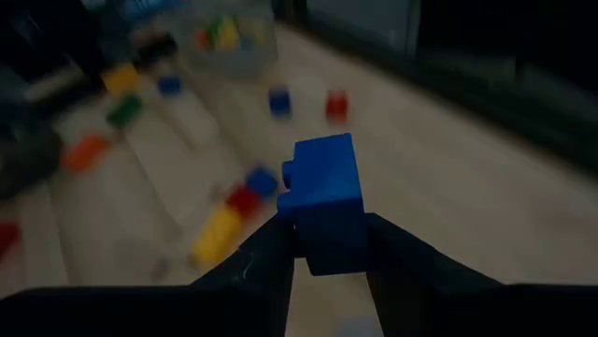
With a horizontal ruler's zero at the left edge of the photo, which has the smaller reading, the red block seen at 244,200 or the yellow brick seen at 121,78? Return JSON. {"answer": "the yellow brick"}
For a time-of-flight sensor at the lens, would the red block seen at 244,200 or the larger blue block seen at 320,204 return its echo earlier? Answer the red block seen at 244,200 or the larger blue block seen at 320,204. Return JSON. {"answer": "the larger blue block"}
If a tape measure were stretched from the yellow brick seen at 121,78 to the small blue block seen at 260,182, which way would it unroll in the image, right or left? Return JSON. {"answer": "right"}
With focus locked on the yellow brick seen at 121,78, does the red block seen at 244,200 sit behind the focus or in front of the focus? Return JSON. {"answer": "in front of the focus"}
